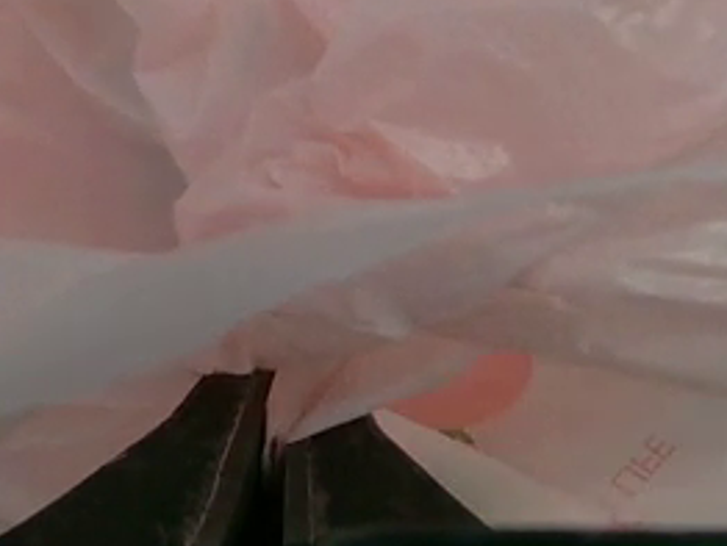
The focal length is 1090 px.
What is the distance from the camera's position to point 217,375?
0.123m

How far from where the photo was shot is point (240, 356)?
0.413 ft

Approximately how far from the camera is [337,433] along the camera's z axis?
0.345ft

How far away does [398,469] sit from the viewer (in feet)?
0.313

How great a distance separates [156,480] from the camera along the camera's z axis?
93 mm
